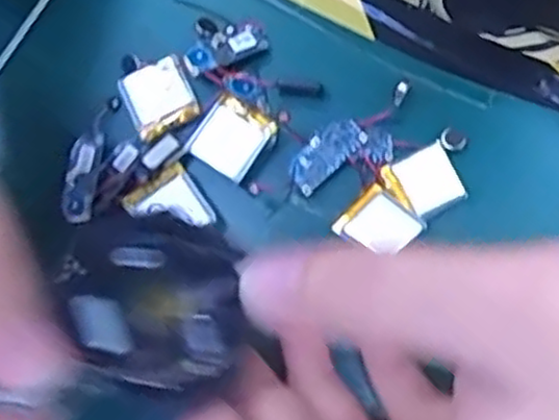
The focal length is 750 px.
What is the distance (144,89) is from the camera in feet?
0.844

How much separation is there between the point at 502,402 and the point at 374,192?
0.103 metres

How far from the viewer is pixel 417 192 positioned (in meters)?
0.242

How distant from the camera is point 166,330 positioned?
0.202m

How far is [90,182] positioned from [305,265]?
117mm

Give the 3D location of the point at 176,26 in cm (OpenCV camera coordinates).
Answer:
(-3.5, -6.4, 26.2)

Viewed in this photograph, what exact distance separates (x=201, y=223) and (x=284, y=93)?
0.178 feet

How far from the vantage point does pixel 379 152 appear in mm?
249

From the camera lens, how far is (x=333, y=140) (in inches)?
9.65

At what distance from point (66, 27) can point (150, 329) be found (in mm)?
125

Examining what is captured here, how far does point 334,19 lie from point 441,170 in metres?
0.066

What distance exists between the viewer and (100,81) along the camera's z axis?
0.262 m

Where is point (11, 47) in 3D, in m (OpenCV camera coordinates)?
(-0.093, -0.058, 0.270)

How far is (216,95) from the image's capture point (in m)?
0.255

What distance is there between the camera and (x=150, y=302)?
0.203 meters

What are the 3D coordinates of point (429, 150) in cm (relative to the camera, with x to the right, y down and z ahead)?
(5.0, -2.0, 24.3)

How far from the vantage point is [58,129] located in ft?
0.844

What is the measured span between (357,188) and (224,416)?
3.45 inches
